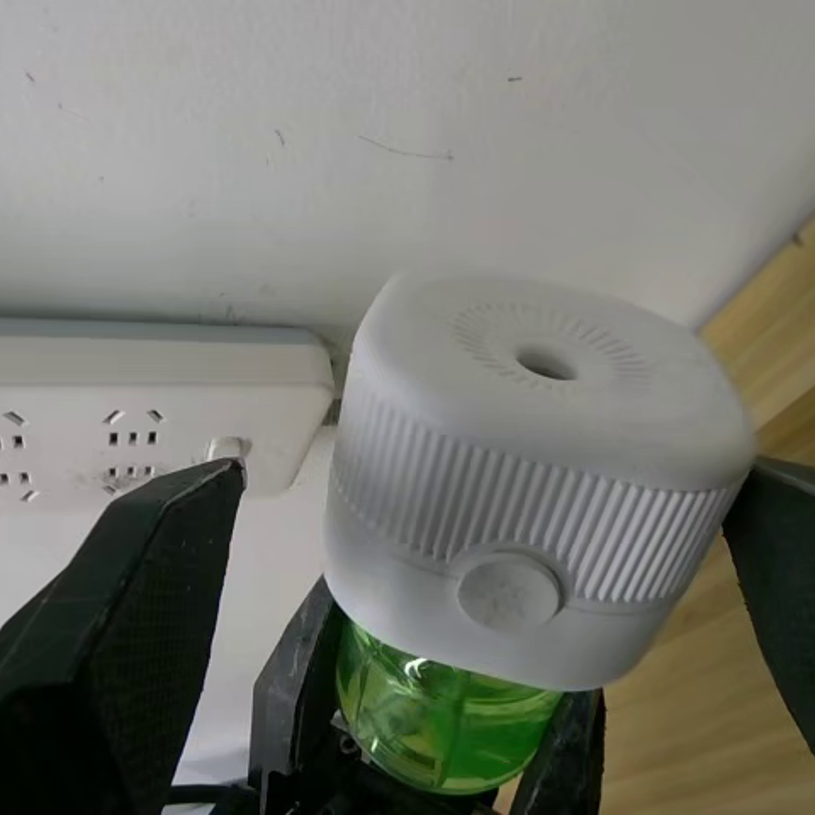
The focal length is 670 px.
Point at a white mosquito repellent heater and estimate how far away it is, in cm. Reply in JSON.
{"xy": [535, 459], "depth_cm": 7.6}
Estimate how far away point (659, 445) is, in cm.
7.8
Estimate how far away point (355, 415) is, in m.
0.086
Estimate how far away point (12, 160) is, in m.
0.181
